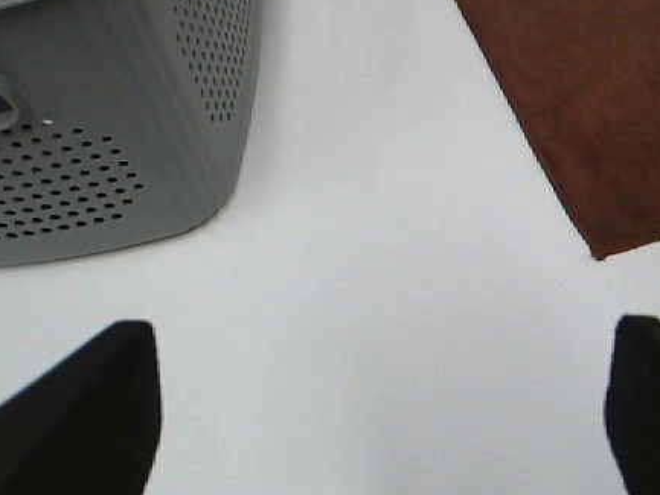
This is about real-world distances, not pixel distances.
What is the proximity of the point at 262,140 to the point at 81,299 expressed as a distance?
0.150 meters

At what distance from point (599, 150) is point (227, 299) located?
0.239 metres

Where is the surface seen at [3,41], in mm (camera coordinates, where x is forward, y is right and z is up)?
(330, -140, 89)

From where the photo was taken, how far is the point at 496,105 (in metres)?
0.485

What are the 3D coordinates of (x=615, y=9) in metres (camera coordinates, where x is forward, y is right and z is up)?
(0.512, 0.203, 0.169)

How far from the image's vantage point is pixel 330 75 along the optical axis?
0.533m

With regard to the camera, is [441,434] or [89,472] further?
[441,434]

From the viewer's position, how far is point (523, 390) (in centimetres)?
37.5

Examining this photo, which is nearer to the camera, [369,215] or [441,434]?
[441,434]

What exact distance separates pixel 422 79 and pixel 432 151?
0.220 feet

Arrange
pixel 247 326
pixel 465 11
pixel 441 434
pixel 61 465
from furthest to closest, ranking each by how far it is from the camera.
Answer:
pixel 465 11 > pixel 247 326 > pixel 441 434 > pixel 61 465

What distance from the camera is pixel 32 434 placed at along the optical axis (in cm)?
8.7

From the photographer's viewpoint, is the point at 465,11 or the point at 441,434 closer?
the point at 441,434

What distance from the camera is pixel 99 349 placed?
0.108 m

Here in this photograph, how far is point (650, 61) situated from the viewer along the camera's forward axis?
0.478 metres

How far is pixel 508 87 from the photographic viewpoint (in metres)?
0.490

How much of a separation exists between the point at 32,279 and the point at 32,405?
41.1cm

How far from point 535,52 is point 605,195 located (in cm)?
13.2

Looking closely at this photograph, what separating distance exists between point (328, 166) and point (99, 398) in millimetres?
390

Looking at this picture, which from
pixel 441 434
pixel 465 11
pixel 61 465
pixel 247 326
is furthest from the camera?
pixel 465 11

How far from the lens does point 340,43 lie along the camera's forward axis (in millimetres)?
551

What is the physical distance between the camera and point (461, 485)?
356 millimetres

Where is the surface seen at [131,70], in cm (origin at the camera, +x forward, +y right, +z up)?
(36.4, -9.5, 8.5)
